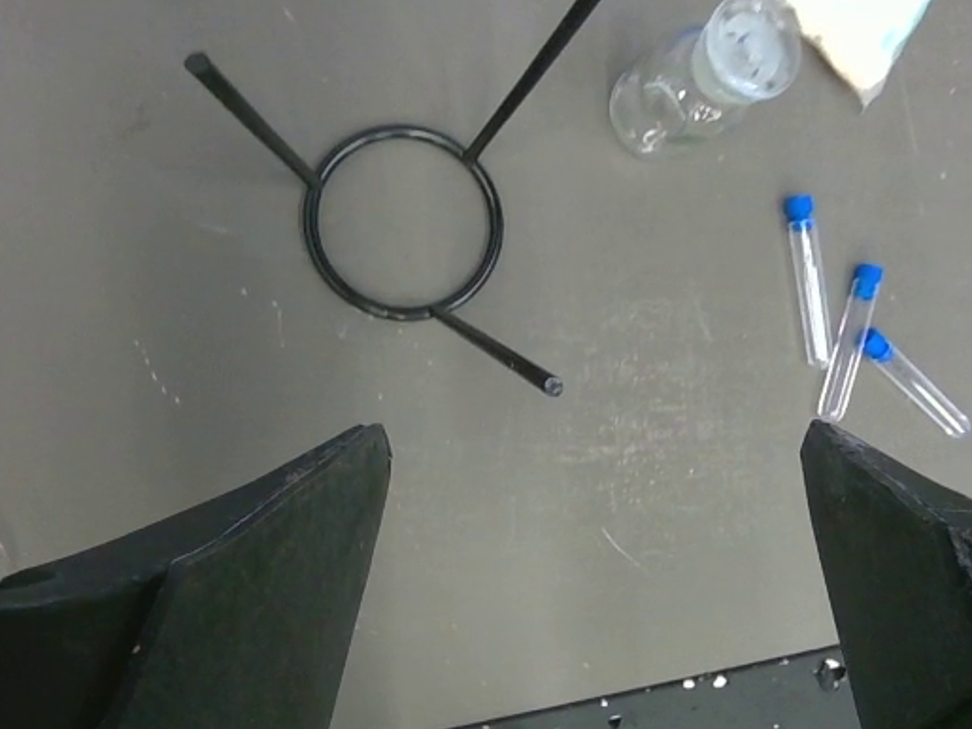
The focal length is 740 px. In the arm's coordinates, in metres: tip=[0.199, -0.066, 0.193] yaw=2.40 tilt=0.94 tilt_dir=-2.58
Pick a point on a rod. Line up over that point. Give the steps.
Rod: pixel (202, 68)
Where the gripper would land: (452, 403)
Offset right in the image ≈ -0.098 m
Offset up in the image ≈ 0.130 m
Image right, in the arm's axes = (cos(yaw), sin(yaw)) = (cos(2.40), sin(2.40)) = (-0.737, 0.675)
Image up, in the arm's axes = (-sin(yaw), cos(yaw)) = (-0.675, -0.737)
Move = offset right * image right + offset up * image up = -0.098 * (-0.737, 0.675) + 0.130 * (-0.675, -0.737) = (-0.016, -0.162) m
Goal = tip + move = (0.199, -0.066) + (-0.016, -0.162) = (0.183, -0.228) m
Length of the move = sqrt((-0.016)^2 + (-0.162)^2) = 0.163 m
Lined up before the move (within 0.02 m)? 0.163 >= 0.02, so no
